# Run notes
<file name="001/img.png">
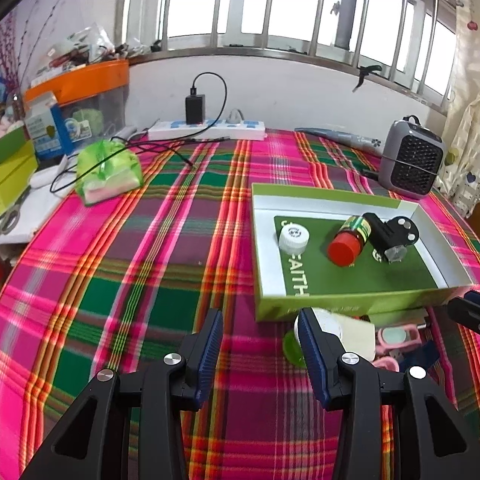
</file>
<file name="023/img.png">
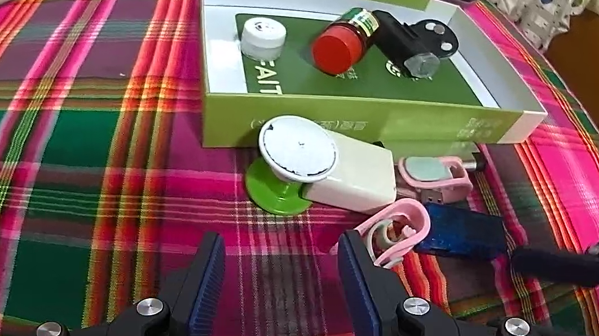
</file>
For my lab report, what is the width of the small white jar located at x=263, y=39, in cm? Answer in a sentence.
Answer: To grasp the small white jar located at x=263, y=39, the gripper must open about 2.7cm.
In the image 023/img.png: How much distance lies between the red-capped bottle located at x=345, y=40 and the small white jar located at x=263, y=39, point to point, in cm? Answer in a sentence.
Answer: Measured in 3D, the distance from the red-capped bottle located at x=345, y=40 to the small white jar located at x=263, y=39 is 5.0cm.
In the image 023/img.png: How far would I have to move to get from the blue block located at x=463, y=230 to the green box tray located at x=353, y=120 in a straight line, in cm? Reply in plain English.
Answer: Straight-line distance, the blue block located at x=463, y=230 to the green box tray located at x=353, y=120: 7.8cm.
